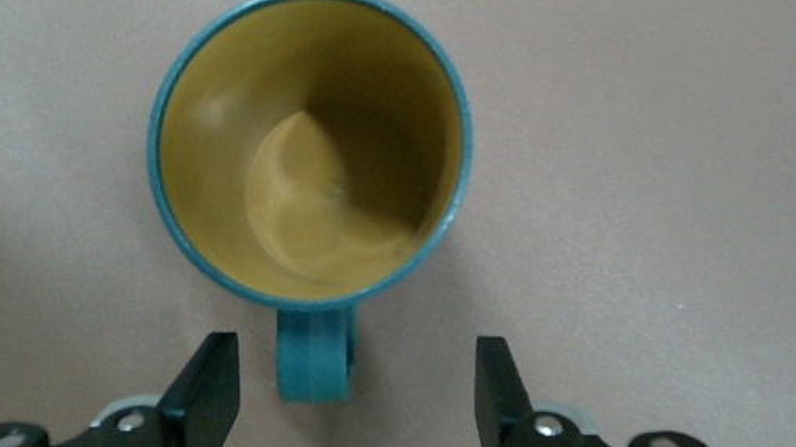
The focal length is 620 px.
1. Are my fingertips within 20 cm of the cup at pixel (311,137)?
yep
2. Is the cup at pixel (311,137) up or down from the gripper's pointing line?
up
